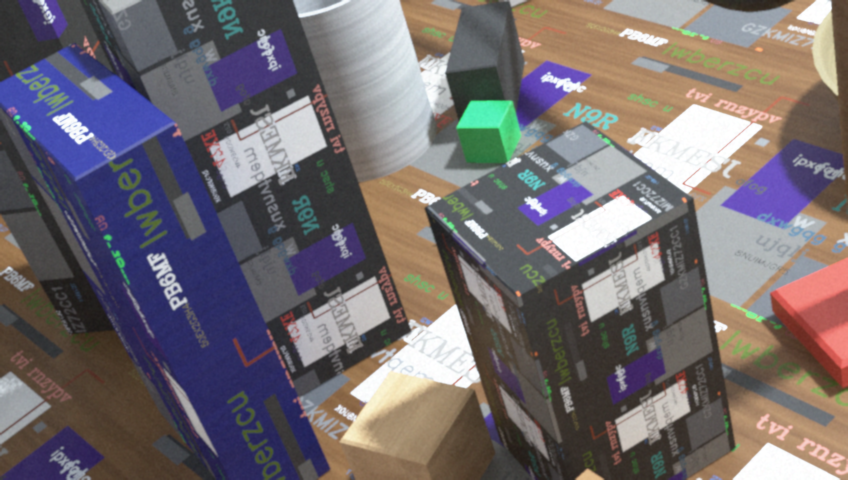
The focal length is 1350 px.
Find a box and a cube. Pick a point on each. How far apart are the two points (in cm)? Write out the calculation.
Box: at (485, 57), depth ≈ 71.8 cm
Cube: at (489, 132), depth ≈ 70.2 cm
Offset in the image plane ≈ 4.1 cm
Depth offset = 71.8 − 70.2 = 1.6 cm
Distance = √(offset in the image plane² + depth offset²) = √(4.1² + 1.6²) = 4.4 cm
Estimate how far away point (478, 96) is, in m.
0.724
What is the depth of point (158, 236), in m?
0.478
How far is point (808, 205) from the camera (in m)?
0.625
